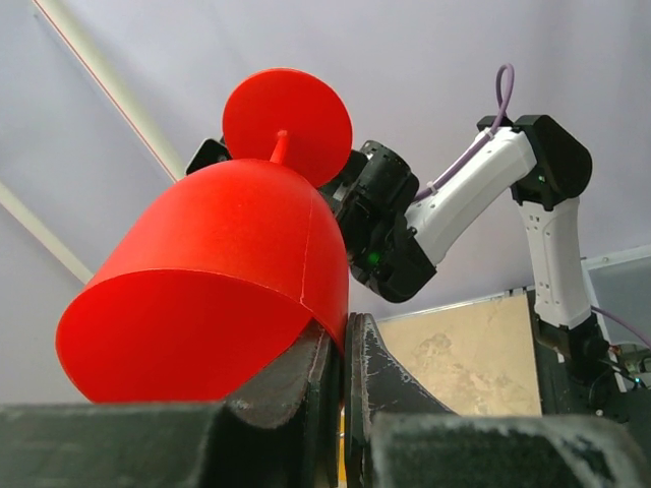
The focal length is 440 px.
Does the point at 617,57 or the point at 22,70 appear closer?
the point at 617,57

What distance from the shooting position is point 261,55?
0.767 meters

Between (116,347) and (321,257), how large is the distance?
0.060m

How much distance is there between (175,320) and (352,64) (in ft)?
2.344

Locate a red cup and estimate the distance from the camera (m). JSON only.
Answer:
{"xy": [227, 275], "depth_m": 0.108}

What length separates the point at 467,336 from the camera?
88.7 centimetres

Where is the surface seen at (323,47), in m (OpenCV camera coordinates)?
(-0.001, -0.330, 0.740)

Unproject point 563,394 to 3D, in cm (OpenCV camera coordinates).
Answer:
(38.6, 24.6, 67.4)

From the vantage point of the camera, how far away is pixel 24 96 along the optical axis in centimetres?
75.7

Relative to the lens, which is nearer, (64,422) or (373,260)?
(64,422)

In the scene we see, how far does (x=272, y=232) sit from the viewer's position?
0.410 ft

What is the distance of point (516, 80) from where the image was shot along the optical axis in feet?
2.314

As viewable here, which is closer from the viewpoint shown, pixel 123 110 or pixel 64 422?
pixel 64 422

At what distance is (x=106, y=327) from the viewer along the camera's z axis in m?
0.120

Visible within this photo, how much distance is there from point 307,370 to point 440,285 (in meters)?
0.976

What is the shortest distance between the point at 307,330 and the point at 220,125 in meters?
0.806

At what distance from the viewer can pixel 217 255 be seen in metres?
0.112

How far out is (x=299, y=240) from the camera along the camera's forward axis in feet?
0.424
